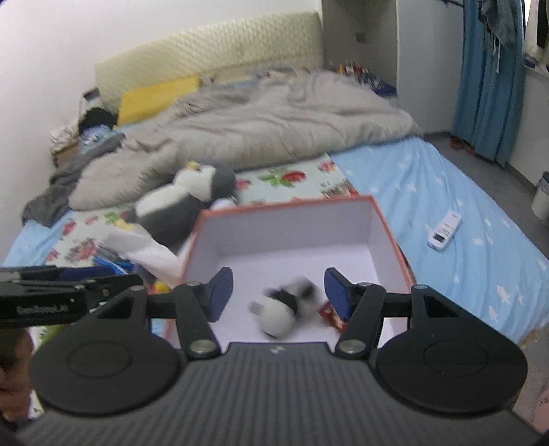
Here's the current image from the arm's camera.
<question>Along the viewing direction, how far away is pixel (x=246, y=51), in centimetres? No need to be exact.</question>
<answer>about 161 cm</answer>
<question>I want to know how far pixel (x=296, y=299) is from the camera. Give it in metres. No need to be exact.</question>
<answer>about 0.36 m</answer>
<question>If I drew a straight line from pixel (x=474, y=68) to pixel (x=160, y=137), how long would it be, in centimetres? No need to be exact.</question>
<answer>about 232 cm</answer>
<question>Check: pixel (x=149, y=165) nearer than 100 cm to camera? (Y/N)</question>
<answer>Y</answer>
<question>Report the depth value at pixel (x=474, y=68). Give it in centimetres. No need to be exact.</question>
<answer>about 138 cm</answer>
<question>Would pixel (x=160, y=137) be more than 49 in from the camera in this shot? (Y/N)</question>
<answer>N</answer>
